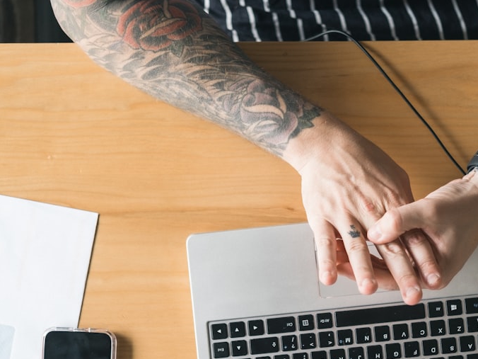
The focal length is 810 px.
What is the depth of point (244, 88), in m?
0.842
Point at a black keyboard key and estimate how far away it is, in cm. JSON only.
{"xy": [379, 315], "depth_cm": 82.2}
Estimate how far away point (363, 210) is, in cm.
82.1
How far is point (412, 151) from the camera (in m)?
0.871
